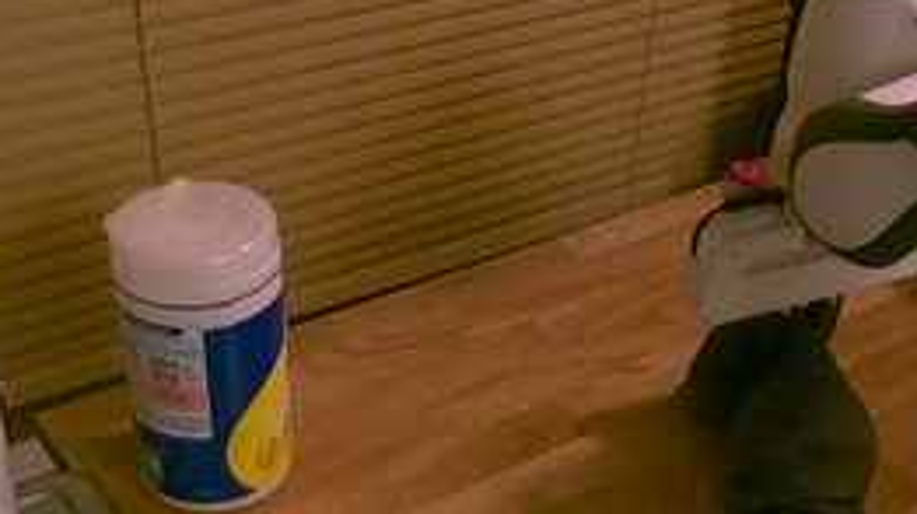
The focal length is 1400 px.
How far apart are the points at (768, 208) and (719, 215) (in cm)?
3.7
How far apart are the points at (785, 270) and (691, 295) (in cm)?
6.8
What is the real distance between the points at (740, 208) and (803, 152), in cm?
13.8
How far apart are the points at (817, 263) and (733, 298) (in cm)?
6.7
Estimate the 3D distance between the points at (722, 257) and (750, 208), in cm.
3.8
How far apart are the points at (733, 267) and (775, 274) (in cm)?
3.9
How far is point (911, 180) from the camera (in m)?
0.756
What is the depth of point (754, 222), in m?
0.945
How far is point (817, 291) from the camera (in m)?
1.000
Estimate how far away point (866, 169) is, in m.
0.770
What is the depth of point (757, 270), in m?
0.960
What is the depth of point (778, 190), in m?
0.945
